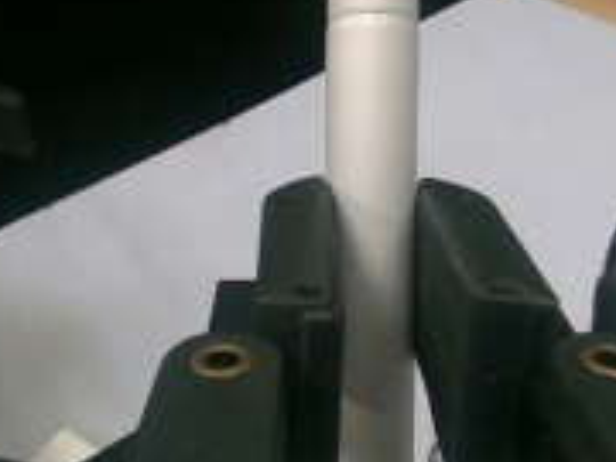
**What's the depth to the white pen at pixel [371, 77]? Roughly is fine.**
9 cm

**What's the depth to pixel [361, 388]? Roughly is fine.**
10 cm

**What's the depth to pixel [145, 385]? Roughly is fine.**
34 cm

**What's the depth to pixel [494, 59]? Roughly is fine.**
49 cm

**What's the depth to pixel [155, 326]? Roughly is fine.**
37 cm

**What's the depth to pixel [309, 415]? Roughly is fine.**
7 cm

